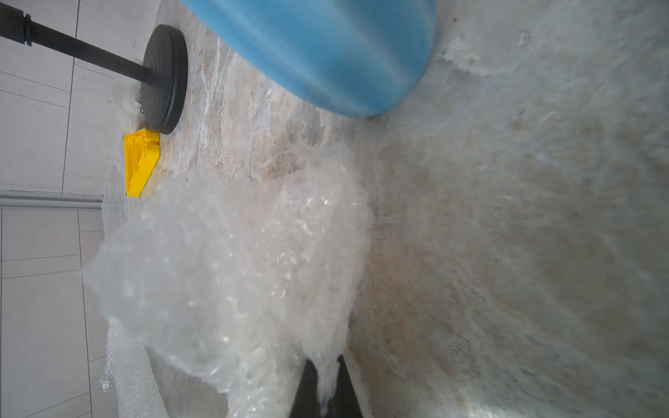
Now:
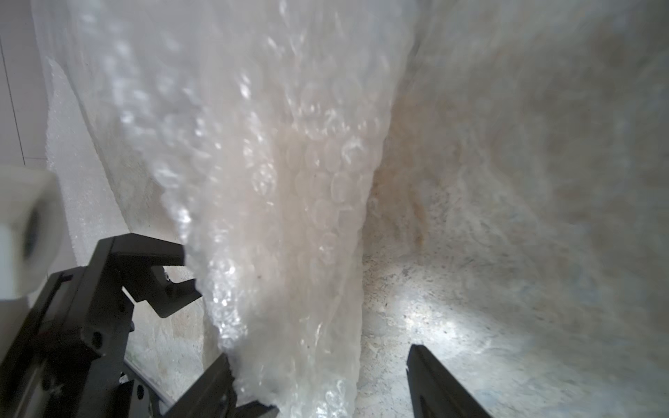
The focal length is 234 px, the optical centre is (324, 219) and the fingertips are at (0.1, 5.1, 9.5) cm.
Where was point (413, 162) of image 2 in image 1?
[416, 311]
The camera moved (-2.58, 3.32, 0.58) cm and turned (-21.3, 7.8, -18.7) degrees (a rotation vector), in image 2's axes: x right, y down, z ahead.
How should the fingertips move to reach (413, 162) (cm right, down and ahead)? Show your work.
Match in image 1: (416, 311)
Lens distortion: small, but non-square pixels can throw off triangulation
Estimated depth ≈ 11.8 cm
Right of the camera ≈ 4.5 cm
Down from the camera ≈ -2.7 cm
From the fingertips = (right, down, depth) - fingertips = (4.5, -2.7, 11.8) - (0.1, 5.1, 9.5) = (4.4, -7.8, 2.3) cm
Between the fingers? no
